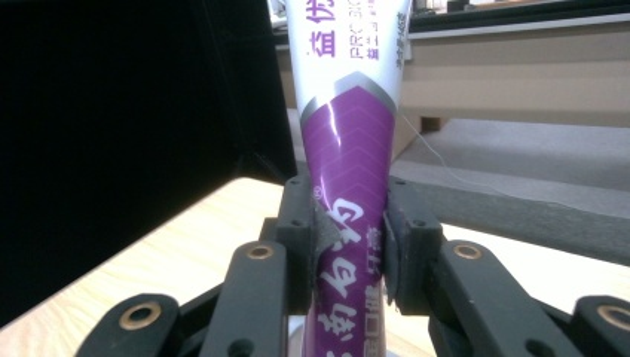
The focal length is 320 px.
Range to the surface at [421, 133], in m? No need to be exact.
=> About 2.14 metres.
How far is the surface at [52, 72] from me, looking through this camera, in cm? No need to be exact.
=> About 65 centimetres.
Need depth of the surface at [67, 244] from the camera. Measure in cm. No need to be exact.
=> About 70 centimetres.
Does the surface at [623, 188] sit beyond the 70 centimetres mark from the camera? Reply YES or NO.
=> YES.
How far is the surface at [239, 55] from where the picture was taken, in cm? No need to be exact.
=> About 98 centimetres.
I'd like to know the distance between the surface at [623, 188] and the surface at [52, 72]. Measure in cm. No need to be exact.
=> About 201 centimetres.
